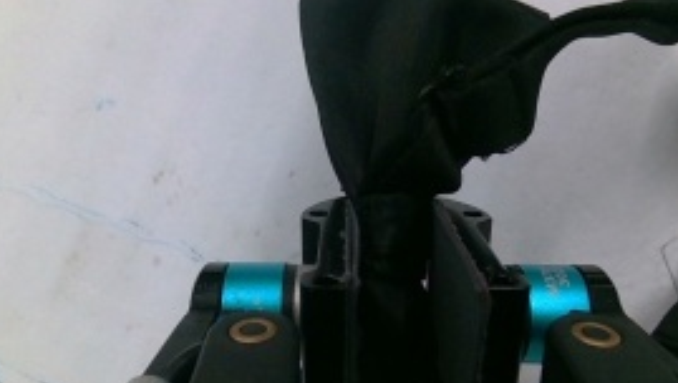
**As seen in the photo, which lies farther from the camera: point x=235, y=139 or point x=384, y=36?**
point x=235, y=139

**Give me the direct distance from point x=235, y=139 to point x=369, y=157. Measure in cm. Digits only.**
8.7

**Of point x=230, y=240 and point x=565, y=248, which has the smaller depth?**
point x=565, y=248

**What's the depth to point x=583, y=152, in cm? Digits only.**
14.2

**What's the as-the-crow-flies distance from point x=623, y=165 to point x=565, y=248, in cm? Digits only.**
2.6

**What is the distance between the camera and point x=623, y=165, in cm? Digits only.**
13.9

**What's the distance from my viewpoint to point x=369, y=157, in cm? Digits only.**
9.1

**What is the direct line distance between point x=583, y=152 and point x=230, y=240, in cm? Digits only.**
10.1

